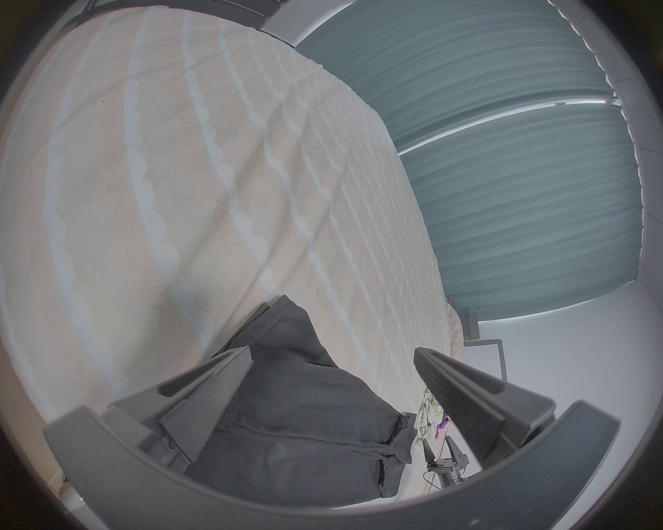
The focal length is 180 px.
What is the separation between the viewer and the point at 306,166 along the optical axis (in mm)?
256

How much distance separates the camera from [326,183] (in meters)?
0.28

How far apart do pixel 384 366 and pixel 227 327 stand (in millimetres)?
311

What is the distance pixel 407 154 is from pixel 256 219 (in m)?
1.49

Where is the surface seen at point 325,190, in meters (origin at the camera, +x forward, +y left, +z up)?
(0.275, 0.009, 0.118)

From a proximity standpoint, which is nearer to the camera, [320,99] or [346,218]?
[346,218]

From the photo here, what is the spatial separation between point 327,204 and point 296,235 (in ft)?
0.30

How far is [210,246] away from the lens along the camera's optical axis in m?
0.13

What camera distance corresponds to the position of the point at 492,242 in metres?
1.17

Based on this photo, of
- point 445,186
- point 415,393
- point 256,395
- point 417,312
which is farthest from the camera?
point 445,186

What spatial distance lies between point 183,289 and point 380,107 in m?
1.70

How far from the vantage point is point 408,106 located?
3.348 ft

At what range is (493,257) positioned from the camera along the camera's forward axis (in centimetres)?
121.5

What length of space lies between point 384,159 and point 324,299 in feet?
2.21

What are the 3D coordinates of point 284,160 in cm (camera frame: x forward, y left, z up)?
(21.5, 6.2, 13.9)

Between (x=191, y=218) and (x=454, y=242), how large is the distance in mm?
1707

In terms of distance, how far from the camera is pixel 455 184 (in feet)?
3.75

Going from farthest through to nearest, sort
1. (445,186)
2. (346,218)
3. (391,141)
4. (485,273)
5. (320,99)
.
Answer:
(485,273) → (445,186) → (391,141) → (320,99) → (346,218)

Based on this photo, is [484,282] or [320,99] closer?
[320,99]

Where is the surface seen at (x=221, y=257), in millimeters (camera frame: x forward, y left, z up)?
(140, 94, 6)

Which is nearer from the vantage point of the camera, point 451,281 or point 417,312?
point 417,312

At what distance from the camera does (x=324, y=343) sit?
21.4cm

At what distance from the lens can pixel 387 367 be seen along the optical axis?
0.33 m
